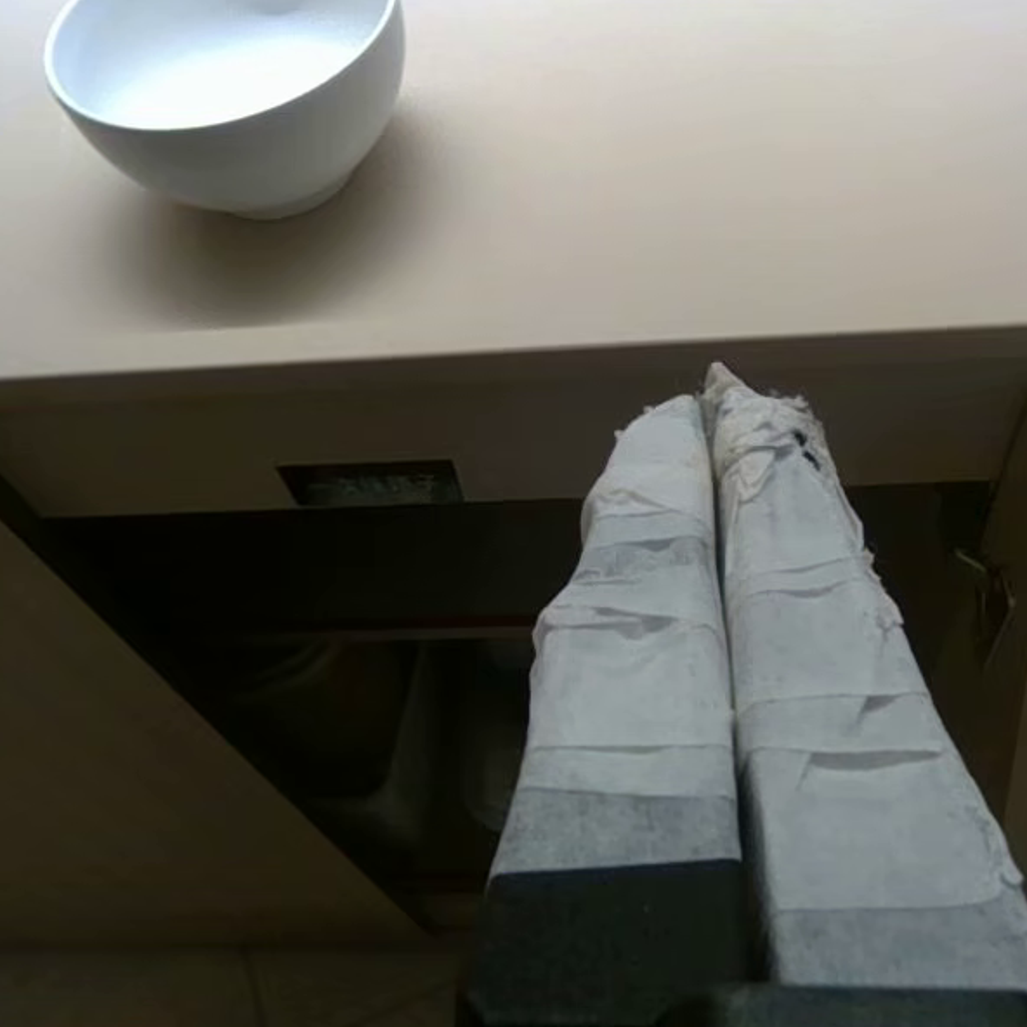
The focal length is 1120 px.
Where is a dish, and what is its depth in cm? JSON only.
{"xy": [224, 51], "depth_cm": 40.8}
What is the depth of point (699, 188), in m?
0.38
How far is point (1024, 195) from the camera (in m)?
0.37
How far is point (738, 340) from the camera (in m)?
0.35
